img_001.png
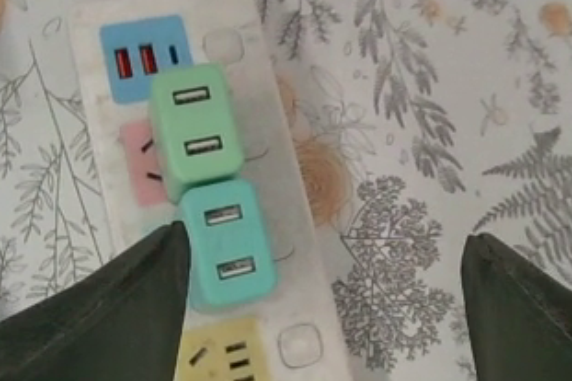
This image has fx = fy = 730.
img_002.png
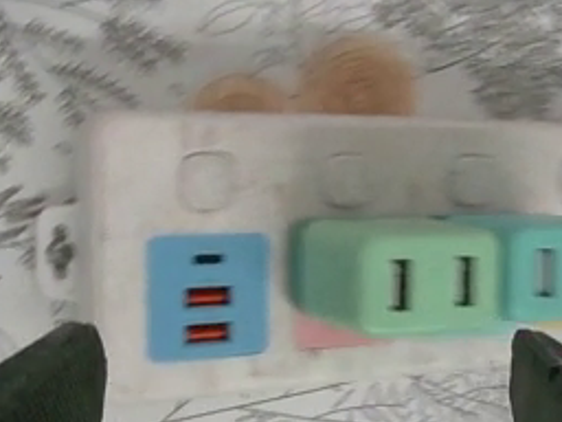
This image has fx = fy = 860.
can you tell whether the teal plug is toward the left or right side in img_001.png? left
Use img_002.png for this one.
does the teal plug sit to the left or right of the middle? right
